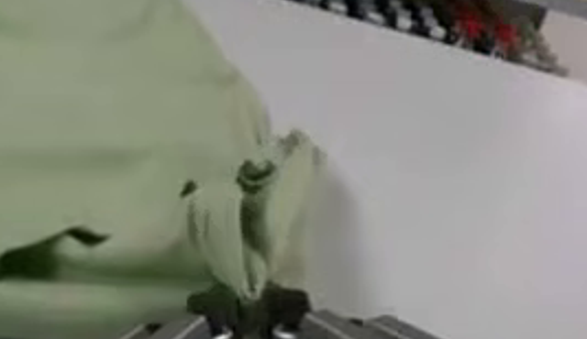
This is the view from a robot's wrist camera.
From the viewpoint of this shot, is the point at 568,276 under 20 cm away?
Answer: no
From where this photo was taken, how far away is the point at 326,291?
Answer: about 32.1 cm
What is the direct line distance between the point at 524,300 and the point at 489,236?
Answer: about 5.2 cm
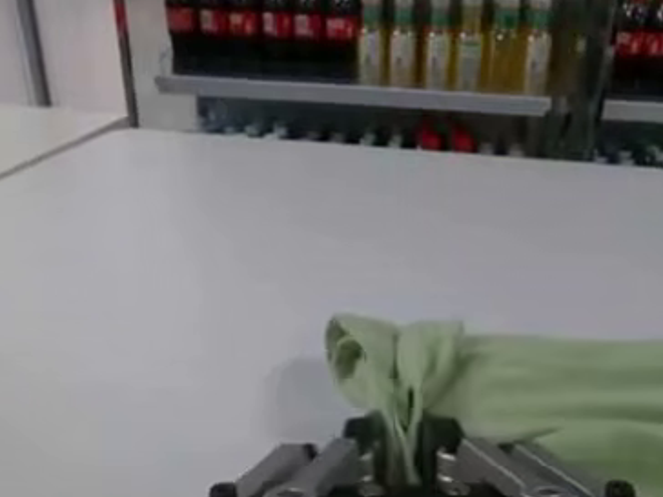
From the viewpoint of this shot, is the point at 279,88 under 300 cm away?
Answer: yes
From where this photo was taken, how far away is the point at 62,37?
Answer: about 214.1 cm
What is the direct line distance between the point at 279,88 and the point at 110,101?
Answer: about 111.4 cm
